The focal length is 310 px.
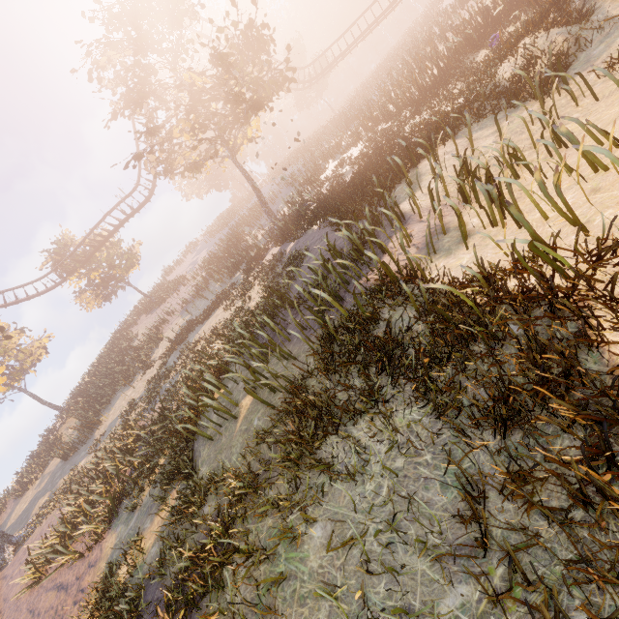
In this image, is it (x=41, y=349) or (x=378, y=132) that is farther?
(x=41, y=349)

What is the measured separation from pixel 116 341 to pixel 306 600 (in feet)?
136

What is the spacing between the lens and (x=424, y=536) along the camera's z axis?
3133 mm

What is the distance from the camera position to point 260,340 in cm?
1019

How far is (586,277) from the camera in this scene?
3057mm

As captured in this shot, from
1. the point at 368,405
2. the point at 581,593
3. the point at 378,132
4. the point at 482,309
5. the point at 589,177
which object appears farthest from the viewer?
the point at 378,132

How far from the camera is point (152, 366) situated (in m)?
23.2

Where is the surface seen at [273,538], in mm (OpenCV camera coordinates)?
(-436, 2751, 3723)

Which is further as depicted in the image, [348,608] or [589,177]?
[589,177]

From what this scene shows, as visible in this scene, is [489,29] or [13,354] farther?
[13,354]

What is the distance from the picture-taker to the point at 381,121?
846 inches

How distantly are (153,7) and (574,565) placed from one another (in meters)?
23.6

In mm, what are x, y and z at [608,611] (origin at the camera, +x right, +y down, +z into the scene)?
(1915, 1934, 1980)

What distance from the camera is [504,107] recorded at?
9422 mm

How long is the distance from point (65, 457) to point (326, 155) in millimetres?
31795

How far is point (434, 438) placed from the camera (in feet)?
12.4

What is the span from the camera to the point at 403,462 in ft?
12.3

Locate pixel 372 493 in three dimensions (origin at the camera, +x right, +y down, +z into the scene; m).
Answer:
(0.74, 2.17, 3.64)

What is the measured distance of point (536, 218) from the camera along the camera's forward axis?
206 inches

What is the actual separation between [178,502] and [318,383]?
3.98m

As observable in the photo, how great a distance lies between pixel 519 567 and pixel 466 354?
7.87 feet

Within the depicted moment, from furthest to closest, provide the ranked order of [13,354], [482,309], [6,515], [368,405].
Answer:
[13,354] > [6,515] > [368,405] > [482,309]

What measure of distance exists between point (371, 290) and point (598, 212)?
3.72 m
